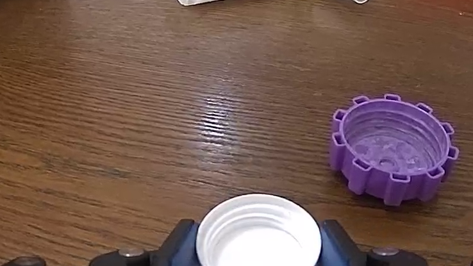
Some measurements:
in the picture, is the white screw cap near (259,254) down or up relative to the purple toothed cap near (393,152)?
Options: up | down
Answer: down
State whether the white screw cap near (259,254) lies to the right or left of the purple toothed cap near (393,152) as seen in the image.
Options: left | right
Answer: left
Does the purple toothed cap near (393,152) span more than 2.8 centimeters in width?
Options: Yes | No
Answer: Yes
